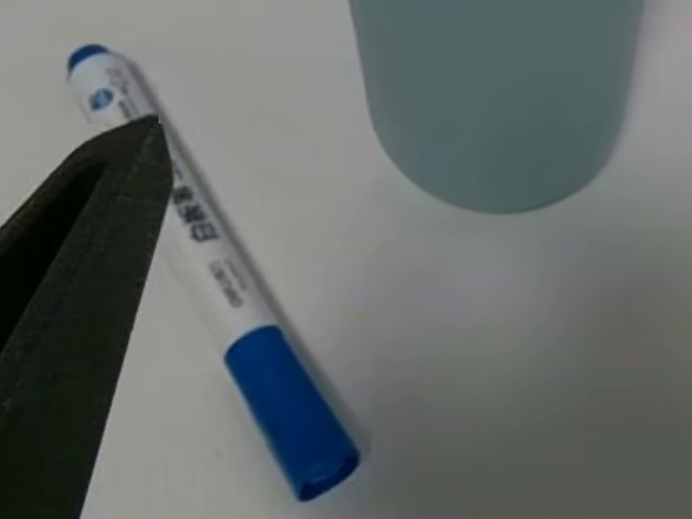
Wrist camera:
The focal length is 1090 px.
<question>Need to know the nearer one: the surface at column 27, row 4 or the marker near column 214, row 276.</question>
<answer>the marker near column 214, row 276</answer>
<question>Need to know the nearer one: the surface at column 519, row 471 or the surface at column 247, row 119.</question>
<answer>the surface at column 519, row 471</answer>
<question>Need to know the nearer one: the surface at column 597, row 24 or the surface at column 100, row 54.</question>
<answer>the surface at column 597, row 24</answer>
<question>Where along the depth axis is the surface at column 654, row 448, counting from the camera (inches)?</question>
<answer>9.9 inches</answer>
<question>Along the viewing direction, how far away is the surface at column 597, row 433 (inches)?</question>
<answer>10.1 inches</answer>
